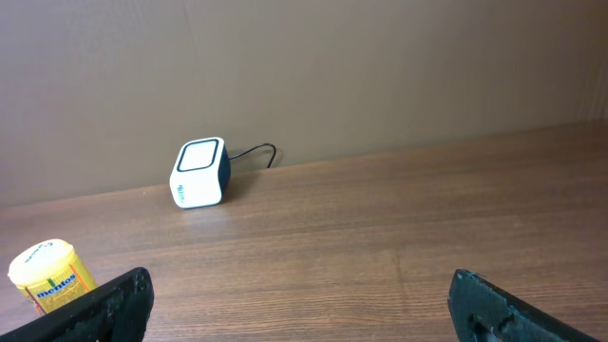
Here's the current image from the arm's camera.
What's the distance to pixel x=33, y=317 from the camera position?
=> approximately 37 centimetres
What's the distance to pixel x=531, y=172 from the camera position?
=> approximately 46 centimetres
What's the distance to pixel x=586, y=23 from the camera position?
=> approximately 51 centimetres
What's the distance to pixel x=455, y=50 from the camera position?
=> approximately 54 centimetres
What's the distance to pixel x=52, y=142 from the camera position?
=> approximately 67 centimetres
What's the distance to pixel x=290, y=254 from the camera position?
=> approximately 39 centimetres
